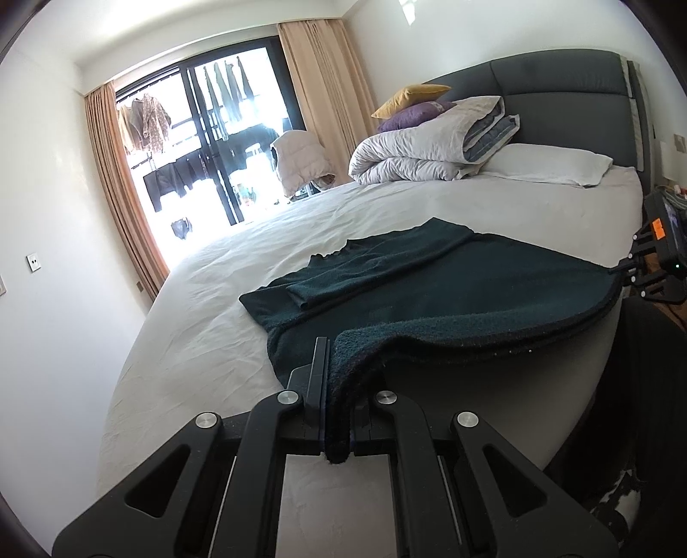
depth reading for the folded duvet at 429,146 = 3 feet
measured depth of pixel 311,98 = 7 feet
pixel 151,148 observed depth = 7 feet
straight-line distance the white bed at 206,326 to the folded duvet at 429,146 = 4 feet
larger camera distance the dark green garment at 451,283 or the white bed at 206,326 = The white bed
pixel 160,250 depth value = 6 feet
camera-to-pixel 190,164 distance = 9 feet
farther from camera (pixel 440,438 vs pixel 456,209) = Pixel 456,209
